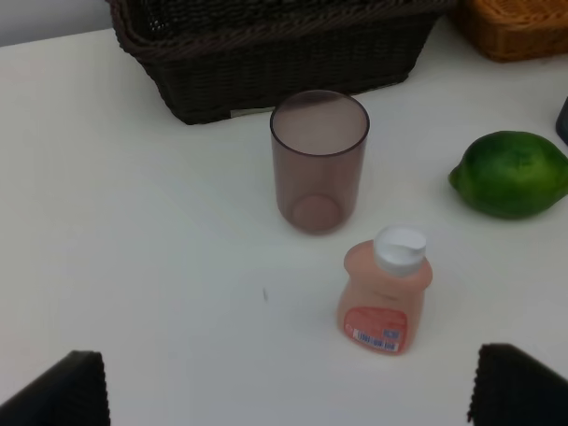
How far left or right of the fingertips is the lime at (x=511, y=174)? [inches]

7 inches to the right.

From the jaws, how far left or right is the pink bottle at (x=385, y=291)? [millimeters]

62 millimeters to the right.

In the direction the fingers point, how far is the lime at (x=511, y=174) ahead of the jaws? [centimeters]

Roughly 30 centimeters.

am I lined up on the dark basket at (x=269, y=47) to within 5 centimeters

Yes.

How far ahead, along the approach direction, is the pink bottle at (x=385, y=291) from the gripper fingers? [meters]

Roughly 0.19 meters.

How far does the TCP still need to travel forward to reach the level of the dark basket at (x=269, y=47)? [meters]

Roughly 0.39 meters.

